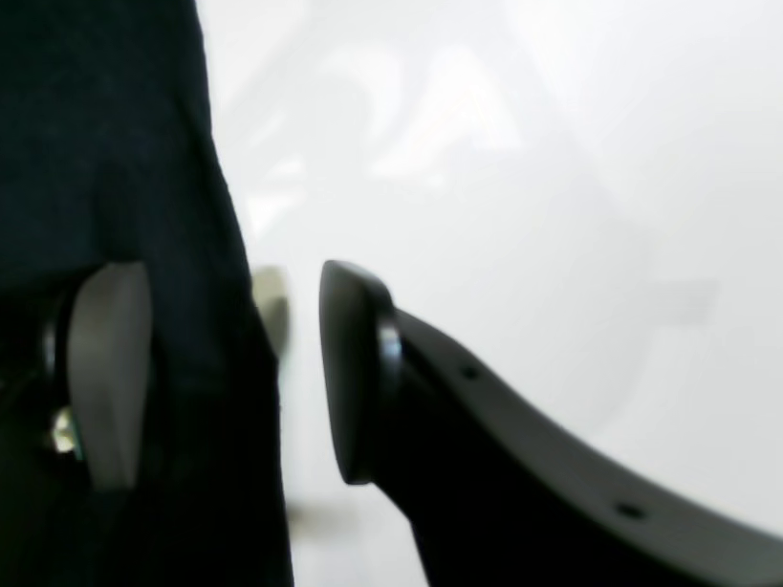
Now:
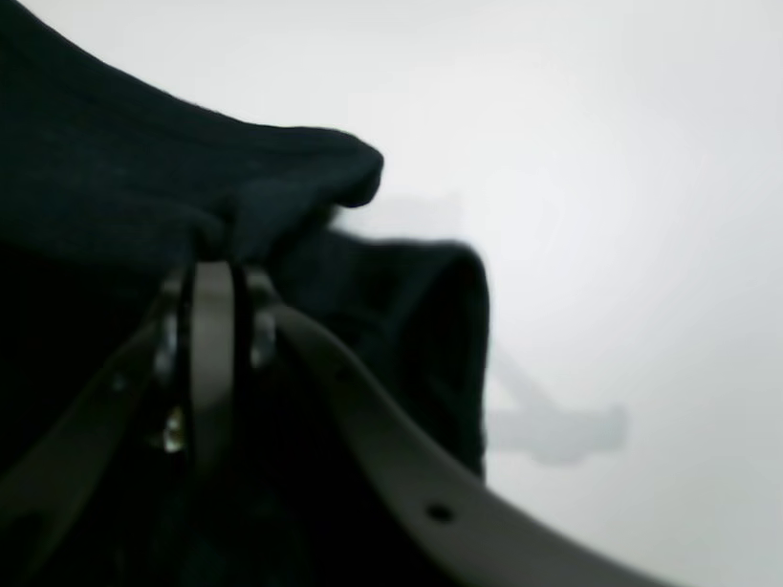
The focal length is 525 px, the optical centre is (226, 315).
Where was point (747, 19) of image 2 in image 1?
out of view
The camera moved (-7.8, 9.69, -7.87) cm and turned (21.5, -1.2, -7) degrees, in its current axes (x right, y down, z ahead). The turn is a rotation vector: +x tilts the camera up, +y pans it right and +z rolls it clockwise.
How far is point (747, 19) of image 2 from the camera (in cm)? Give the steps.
Match in image 1: out of view, so can't triangulate
Estimated depth ~ 22.1 cm
